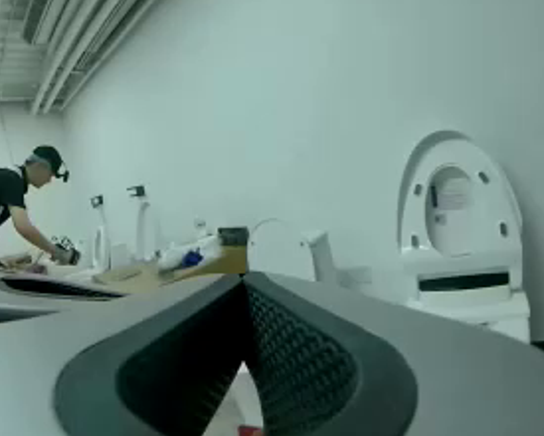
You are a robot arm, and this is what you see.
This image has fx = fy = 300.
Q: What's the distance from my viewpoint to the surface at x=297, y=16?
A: 123 centimetres
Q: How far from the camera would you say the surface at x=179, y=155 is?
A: 210 centimetres
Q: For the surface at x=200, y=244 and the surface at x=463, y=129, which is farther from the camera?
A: The surface at x=200, y=244
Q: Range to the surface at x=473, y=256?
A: 99 centimetres
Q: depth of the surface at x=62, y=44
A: 206 centimetres
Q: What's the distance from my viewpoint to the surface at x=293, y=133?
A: 146 centimetres
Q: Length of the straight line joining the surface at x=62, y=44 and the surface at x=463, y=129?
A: 317 centimetres
